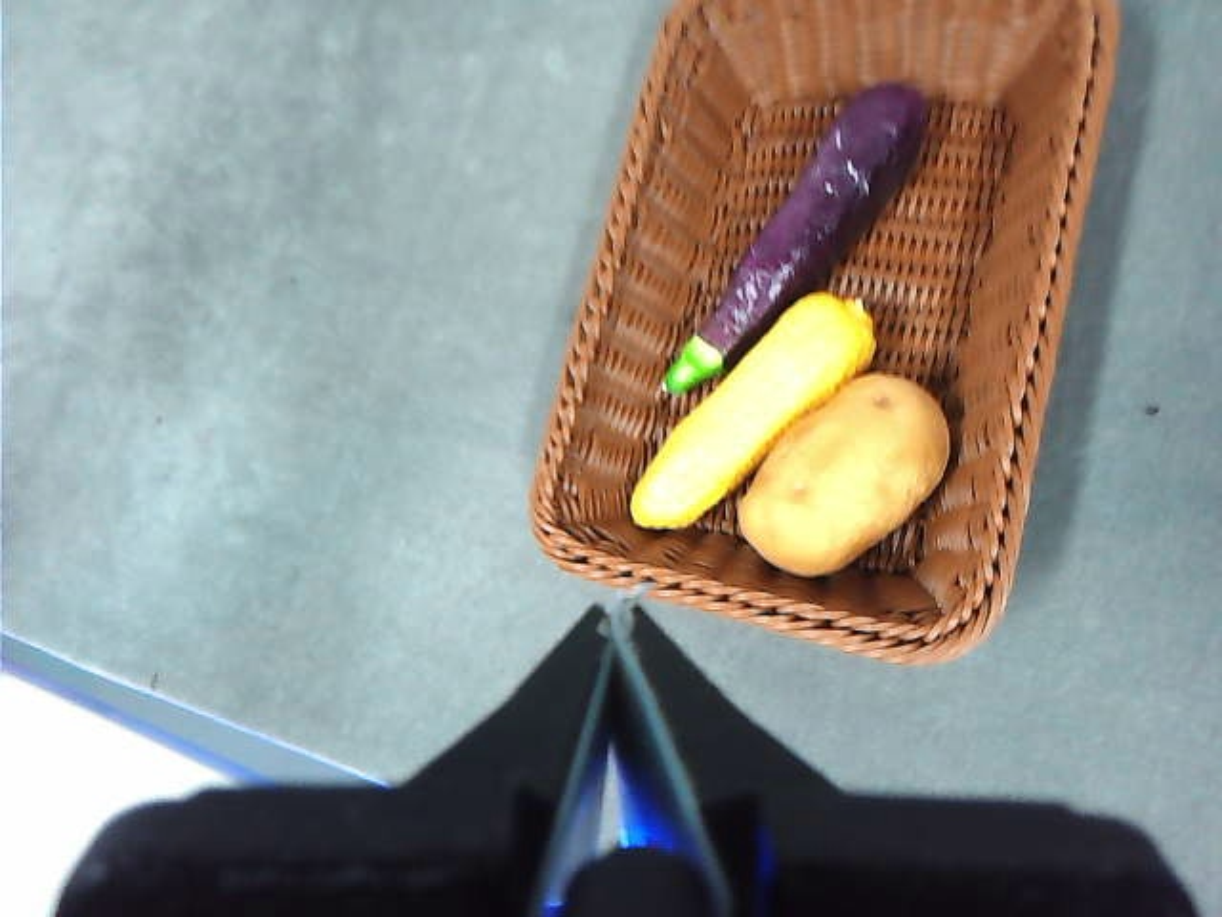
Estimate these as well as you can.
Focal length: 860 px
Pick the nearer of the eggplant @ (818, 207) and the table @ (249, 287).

The eggplant.

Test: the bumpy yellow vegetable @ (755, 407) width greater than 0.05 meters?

No.

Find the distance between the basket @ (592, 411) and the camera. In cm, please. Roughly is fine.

38 centimeters.

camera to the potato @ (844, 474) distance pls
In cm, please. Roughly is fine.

33 centimeters.

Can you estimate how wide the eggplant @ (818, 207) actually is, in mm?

36 millimeters.

